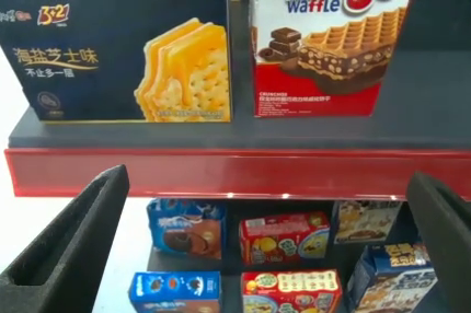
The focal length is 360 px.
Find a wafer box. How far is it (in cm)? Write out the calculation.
Position in the image: (324, 39)
Edges: (253, 58), (391, 58)
Apparent size = 391 - 253 = 138 px
Real size ~ 9.5 cm
Depth = focal length * real size / apparent size = 360 * 9.5 / 138 = 24.8 cm
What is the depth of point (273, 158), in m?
0.26
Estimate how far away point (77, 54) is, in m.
0.23
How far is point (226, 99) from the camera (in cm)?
26.1
